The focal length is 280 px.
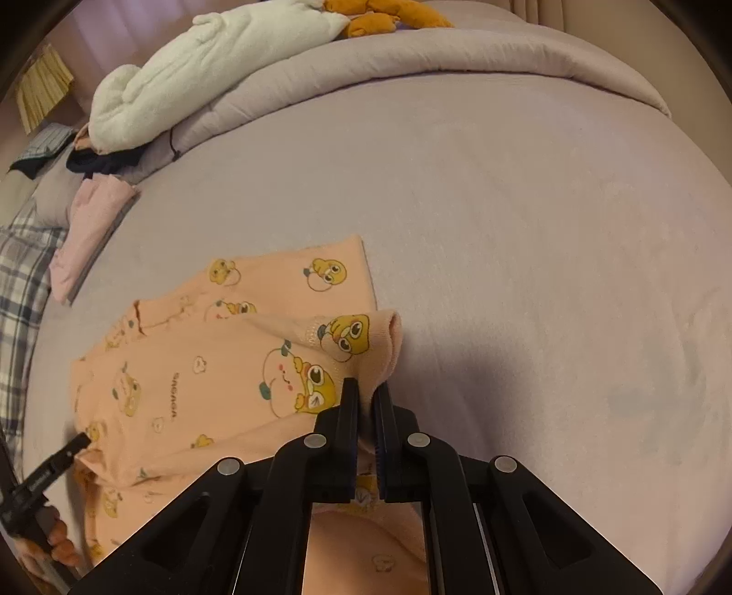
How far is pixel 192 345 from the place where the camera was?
0.556ft

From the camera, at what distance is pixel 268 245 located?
0.204 metres

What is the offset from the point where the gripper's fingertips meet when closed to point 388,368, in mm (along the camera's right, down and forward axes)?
(9, -14, -12)

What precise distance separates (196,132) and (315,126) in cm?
27.5

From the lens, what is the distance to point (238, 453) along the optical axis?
125mm

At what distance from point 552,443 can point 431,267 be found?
0.120 metres

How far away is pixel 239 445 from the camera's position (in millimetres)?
127

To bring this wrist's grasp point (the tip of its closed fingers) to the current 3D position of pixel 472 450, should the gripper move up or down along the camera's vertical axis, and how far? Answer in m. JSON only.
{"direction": "down", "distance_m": 0.027}

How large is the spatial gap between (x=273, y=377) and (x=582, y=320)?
7.04 inches

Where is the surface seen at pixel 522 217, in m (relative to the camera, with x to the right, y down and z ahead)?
(0.109, -0.067, 0.165)

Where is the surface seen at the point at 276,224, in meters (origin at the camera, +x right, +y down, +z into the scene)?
(-0.072, -0.074, 0.215)

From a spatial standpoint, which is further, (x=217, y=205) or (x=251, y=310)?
(x=217, y=205)

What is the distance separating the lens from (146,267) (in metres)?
0.248

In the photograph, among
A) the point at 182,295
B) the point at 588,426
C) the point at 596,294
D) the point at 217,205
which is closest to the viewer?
the point at 588,426

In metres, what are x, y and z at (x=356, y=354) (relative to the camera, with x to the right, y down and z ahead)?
(-0.003, 0.018, 0.122)

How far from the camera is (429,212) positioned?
0.602ft

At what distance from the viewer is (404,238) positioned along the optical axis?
178 mm

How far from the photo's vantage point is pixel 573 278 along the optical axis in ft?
0.451

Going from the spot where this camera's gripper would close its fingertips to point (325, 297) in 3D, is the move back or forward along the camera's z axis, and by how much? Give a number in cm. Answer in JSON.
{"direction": "forward", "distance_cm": 3.3}

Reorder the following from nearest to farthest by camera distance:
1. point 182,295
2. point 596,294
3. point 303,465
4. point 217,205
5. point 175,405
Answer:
point 303,465 < point 596,294 < point 175,405 < point 182,295 < point 217,205

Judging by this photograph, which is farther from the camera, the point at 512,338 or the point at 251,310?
the point at 251,310

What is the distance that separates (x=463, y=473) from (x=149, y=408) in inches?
8.26

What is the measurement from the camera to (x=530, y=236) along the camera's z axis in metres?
0.157

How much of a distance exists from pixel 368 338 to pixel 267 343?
67mm

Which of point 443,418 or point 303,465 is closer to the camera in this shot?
point 303,465

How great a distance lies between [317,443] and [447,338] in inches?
3.56

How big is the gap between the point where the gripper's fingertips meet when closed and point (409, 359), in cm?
2.9
